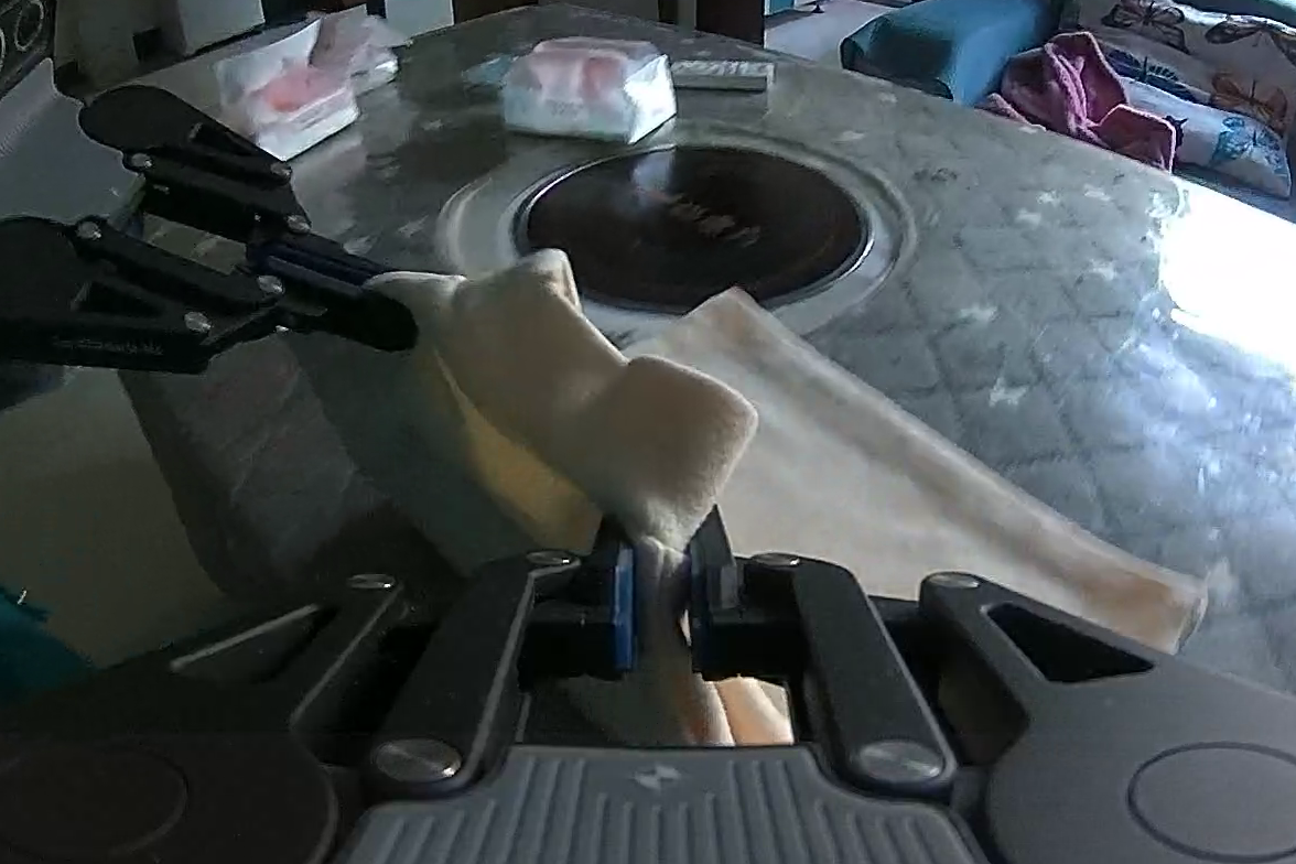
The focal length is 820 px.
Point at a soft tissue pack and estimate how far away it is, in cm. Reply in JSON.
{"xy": [611, 89], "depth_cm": 65.5}
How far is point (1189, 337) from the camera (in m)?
0.436
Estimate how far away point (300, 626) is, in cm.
7.6
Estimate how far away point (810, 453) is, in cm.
37.0
